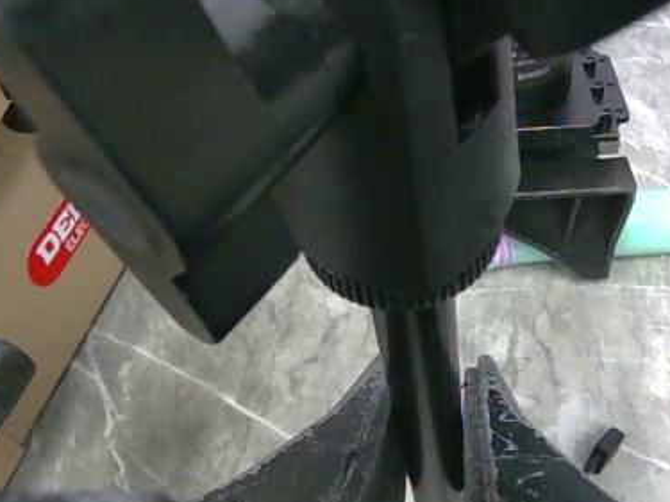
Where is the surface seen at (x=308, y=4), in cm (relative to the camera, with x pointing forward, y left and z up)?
(6.5, 0.2, 2.0)

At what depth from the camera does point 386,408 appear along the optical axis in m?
0.112

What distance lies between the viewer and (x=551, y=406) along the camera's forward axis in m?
0.348

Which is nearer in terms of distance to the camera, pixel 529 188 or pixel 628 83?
pixel 529 188

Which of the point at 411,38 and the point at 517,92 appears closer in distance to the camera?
the point at 411,38

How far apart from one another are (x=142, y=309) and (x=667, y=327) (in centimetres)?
26.6

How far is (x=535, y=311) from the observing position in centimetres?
37.8

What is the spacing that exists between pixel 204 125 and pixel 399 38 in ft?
0.060

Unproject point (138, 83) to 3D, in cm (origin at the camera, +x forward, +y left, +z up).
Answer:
(5.7, 1.3, 1.2)

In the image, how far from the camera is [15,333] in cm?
34.9

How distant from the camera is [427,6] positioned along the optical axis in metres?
0.066

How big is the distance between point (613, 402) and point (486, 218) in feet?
0.952

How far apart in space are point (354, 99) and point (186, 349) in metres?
0.342

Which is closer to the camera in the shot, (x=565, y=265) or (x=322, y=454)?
(x=322, y=454)

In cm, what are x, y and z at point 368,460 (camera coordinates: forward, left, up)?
(9.1, -0.4, -2.5)

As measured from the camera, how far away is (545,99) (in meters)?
0.303

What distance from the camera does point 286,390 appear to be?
37.6 centimetres

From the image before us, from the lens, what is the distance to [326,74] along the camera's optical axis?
65mm

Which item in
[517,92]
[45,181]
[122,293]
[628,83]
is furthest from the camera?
[628,83]

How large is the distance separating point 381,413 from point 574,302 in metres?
0.291

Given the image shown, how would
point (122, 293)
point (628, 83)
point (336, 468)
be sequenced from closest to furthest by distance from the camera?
point (336, 468) → point (122, 293) → point (628, 83)

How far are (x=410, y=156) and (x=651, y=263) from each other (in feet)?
1.133

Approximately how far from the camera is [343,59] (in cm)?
6.6
